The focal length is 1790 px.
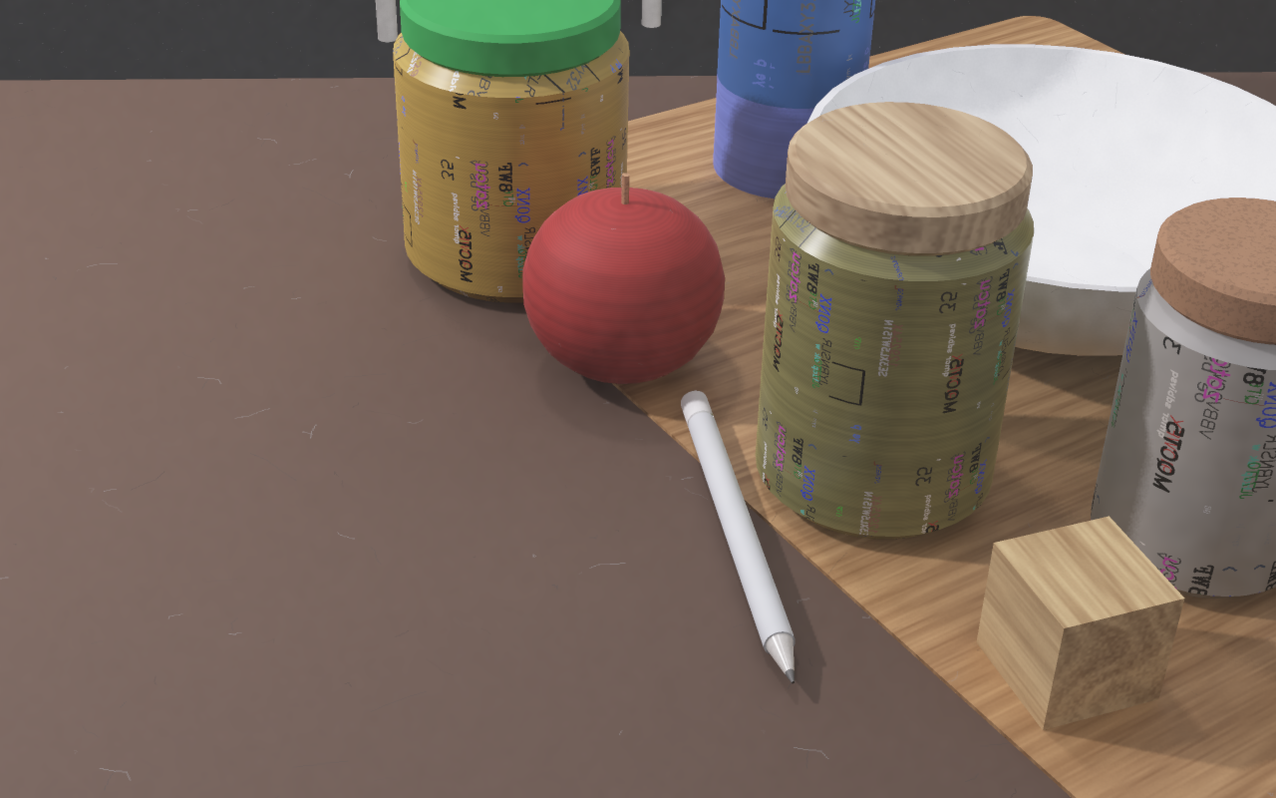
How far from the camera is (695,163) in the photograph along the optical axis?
0.74m

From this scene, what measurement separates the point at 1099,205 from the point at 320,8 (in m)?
2.09

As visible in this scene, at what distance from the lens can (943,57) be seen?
27.70 inches

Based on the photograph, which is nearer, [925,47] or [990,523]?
[990,523]

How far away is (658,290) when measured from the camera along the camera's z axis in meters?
0.57

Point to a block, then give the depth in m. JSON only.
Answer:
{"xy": [1078, 621], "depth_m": 0.459}

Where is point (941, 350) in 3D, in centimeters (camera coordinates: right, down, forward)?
(8.4, -1.3, 49.7)

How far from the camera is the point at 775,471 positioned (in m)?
0.54

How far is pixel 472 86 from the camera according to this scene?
1.962ft

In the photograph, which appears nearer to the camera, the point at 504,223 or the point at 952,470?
the point at 952,470

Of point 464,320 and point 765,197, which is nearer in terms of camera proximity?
point 464,320

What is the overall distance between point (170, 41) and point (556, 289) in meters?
2.09

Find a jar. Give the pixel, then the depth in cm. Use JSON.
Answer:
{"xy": [891, 316], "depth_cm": 49.0}

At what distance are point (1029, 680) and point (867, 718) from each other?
0.04 m

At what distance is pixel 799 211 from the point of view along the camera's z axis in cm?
49.7

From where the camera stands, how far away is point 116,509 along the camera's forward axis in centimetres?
54.8

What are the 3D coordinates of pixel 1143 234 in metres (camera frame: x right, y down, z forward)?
(0.194, -0.063, 0.688)

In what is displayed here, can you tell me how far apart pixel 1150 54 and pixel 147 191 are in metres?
2.09

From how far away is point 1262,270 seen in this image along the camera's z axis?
1.551 ft
